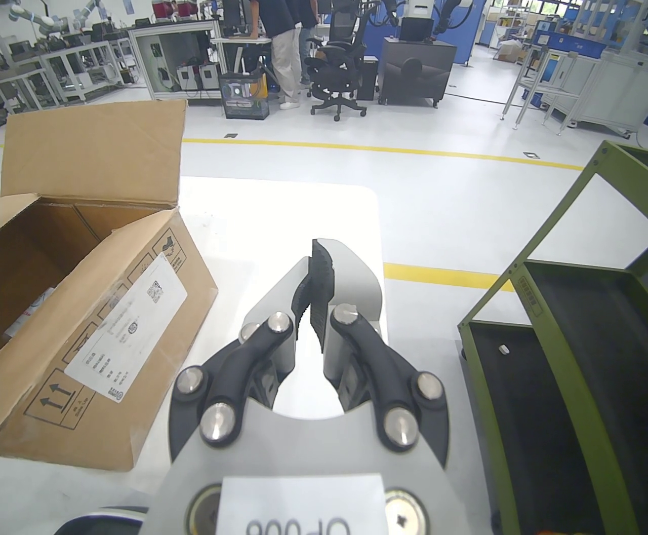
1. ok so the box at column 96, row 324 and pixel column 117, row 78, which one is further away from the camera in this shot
Pixel column 117, row 78.
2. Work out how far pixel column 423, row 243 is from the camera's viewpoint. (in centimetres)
132.3 centimetres.
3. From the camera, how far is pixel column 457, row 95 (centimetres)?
311.3 centimetres.
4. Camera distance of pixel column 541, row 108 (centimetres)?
284.5 centimetres.
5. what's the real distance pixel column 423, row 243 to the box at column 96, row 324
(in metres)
1.390 metres.
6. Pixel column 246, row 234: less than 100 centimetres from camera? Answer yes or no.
Yes.
